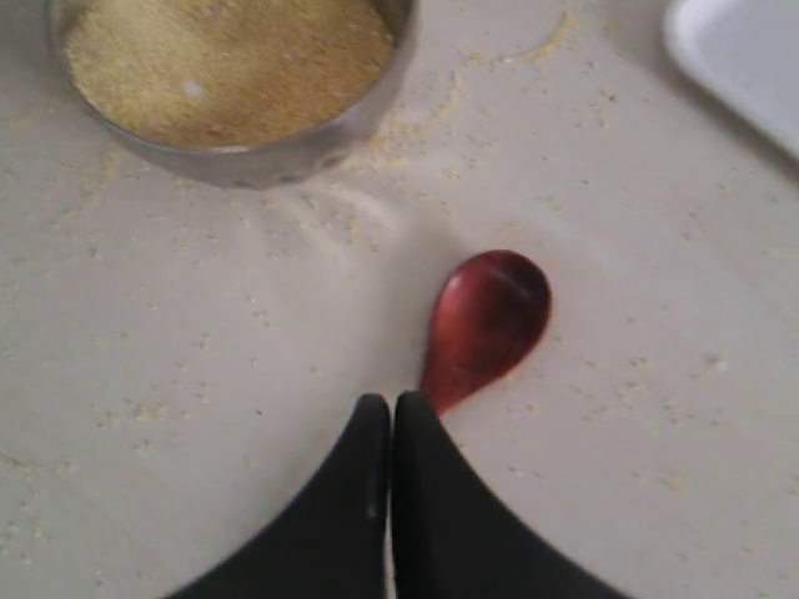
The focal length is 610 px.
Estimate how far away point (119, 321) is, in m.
0.27
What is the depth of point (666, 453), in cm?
23.1
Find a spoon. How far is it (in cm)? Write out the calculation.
Position in the image: (492, 311)
Endpoints: (424, 370), (540, 270)
Apparent size = sqrt((540 - 424)^2 + (370 - 270)^2) = 153 px
Real size: about 6.3 cm
Depth = focal length * real size / apparent size = 610 * 6.3 / 153 = 25.1 cm
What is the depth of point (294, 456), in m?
0.24
